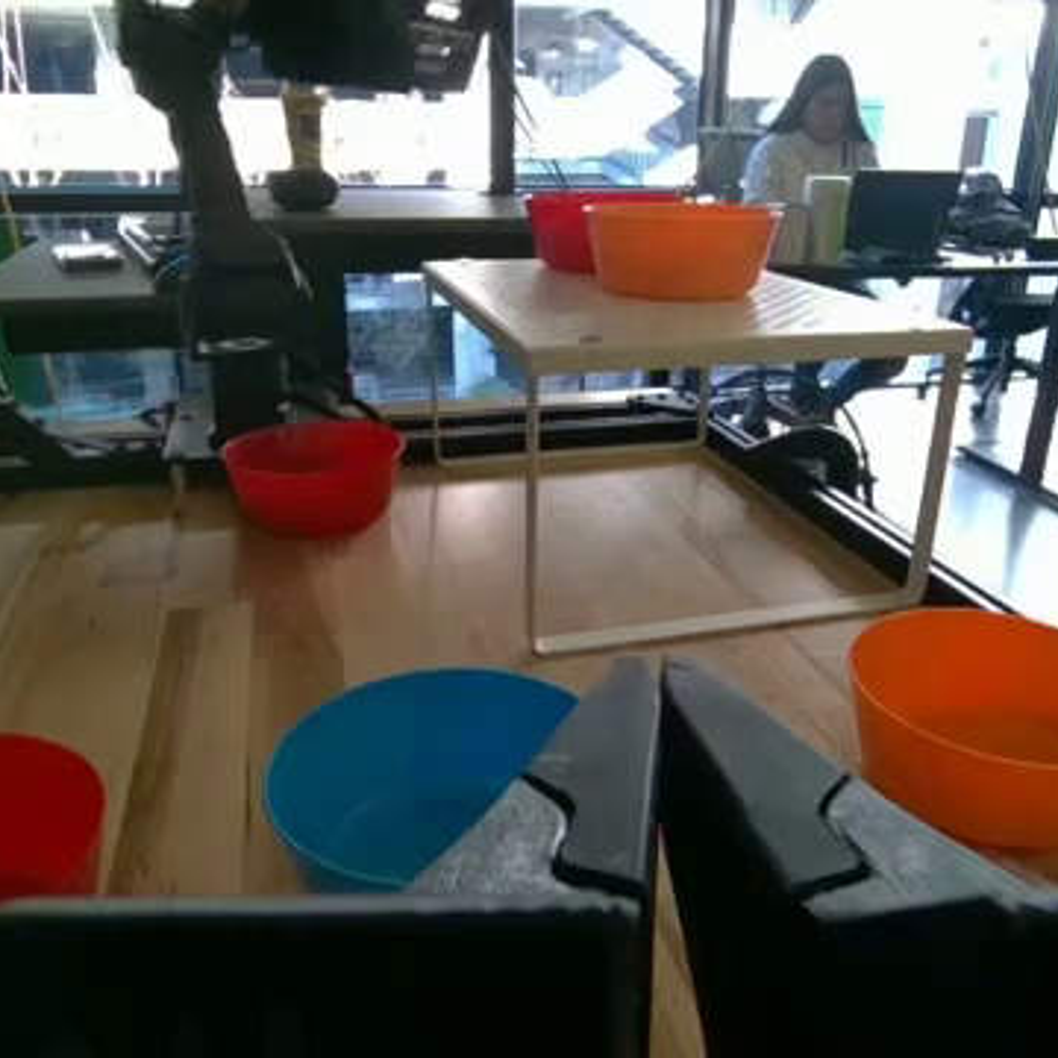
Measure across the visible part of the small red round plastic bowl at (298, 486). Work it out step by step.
Actual size: about 10.1 cm
Edge pixels: (230, 479), (395, 479)
Size in pixels = 395 - 230 = 165 px
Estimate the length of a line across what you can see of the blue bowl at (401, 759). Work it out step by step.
Actual size: about 9.9 cm
Edge pixels: (295, 854), (500, 674)
Size in pixels = sqrt((500 - 295)^2 + (854 - 674)^2) = 273 px
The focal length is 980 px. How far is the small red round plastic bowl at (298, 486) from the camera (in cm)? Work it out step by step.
Depth = focal length * actual size / size in pixels = 980 * 10.1 / 165 = 60.0 cm
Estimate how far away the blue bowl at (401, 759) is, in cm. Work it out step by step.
Depth = focal length * actual size / size in pixels = 980 * 9.9 / 273 = 35.5 cm
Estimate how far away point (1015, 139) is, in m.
3.648
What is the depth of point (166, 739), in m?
0.415
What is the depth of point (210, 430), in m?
0.747
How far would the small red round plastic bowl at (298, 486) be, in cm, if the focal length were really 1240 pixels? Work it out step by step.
Depth = focal length * actual size / size in pixels = 1240 * 10.1 / 165 = 75.9 cm
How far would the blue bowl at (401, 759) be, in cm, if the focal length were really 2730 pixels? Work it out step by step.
Depth = focal length * actual size / size in pixels = 2730 * 9.9 / 273 = 99.0 cm
